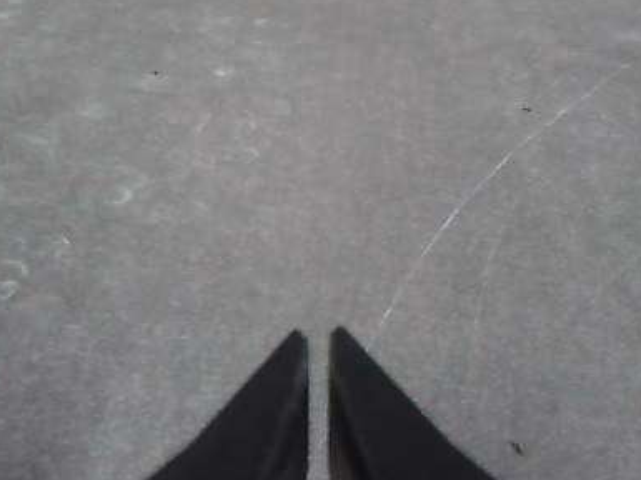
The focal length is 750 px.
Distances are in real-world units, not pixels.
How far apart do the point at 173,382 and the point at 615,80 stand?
0.378 meters

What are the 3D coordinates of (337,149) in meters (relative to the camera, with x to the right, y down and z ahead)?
(0.009, -0.048, 0.395)

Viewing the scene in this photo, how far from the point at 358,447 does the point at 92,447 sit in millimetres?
174

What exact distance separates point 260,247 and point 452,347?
0.091 m

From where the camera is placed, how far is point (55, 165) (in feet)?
1.166

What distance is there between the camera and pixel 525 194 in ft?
1.251

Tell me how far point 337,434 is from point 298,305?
19.3 centimetres

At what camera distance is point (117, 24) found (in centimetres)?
48.7

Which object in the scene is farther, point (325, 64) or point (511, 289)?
point (325, 64)

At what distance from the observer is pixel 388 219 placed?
352 millimetres

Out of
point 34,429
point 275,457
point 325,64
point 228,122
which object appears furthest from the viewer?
point 325,64

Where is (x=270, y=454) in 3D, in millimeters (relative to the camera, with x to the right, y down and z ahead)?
(-6, 24, 86)

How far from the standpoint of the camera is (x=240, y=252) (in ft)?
1.053

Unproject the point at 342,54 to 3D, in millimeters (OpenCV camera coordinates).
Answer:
(14, -123, 489)

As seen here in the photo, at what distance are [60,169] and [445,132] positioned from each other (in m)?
0.207

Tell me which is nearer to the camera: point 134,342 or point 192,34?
point 134,342

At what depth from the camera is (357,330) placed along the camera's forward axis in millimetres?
293

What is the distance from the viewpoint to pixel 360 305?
0.997 ft

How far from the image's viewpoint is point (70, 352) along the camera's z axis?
10.60 inches

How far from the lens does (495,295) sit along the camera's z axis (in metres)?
0.317

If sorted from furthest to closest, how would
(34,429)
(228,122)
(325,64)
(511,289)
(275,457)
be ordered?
(325,64) > (228,122) > (511,289) > (34,429) > (275,457)

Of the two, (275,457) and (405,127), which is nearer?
(275,457)
